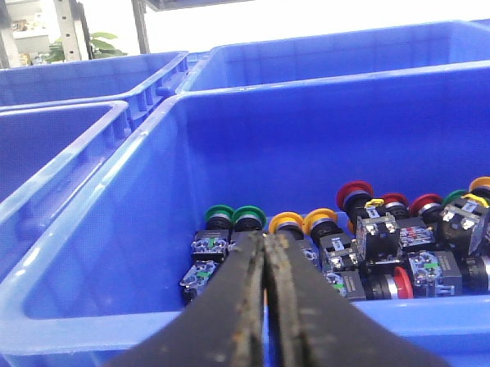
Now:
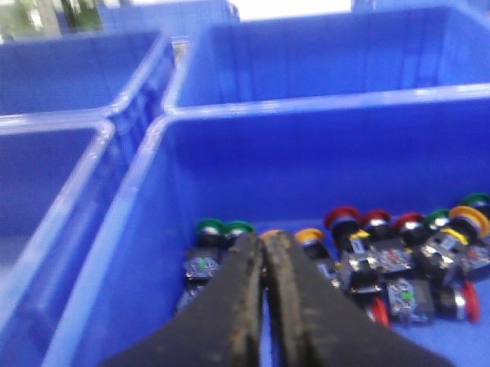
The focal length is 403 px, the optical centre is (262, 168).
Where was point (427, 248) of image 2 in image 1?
[447, 214]
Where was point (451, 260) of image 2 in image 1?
[475, 222]
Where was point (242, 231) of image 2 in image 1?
[251, 215]
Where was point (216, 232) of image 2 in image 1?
[226, 217]
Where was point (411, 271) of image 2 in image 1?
[433, 244]
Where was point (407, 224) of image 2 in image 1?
[424, 206]
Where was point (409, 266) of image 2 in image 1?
[430, 240]
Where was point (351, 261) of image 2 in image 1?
[367, 226]
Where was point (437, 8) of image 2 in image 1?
[440, 25]
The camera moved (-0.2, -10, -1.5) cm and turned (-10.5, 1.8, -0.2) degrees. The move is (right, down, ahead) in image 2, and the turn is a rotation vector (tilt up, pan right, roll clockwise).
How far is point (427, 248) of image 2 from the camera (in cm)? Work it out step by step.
Match in image 1: (447, 214)
Lens distortion: small
Without the rotation = (447, 214) rotated by (10.5, -1.8, 0.2) degrees = (431, 140)
Disparity in y = 140 - 248 = -108 px
Pixels from centre = 140 - 168 = -28 px
Depth = (focal length · move down - pixels from centre · move ahead) / disparity = (403 · (-10) - (-28) · (-1.5)) / (-108) = (-4030 - 42) / (-108) = -4072 / (-108) = 37.7 cm
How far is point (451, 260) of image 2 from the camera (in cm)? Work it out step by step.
Match in image 1: (475, 222)
Lens distortion: small
Without the rotation = (475, 222) rotated by (10.5, -1.8, 0.2) degrees = (457, 148)
Disparity in y = 148 - 260 = -112 px
Pixels from centre = 148 - 168 = -20 px
Depth = (focal length · move down - pixels from centre · move ahead) / disparity = (403 · (-10) - (-20) · (-1.5)) / (-112) = (-4030 - 30) / (-112) = -4060 / (-112) = 36.2 cm
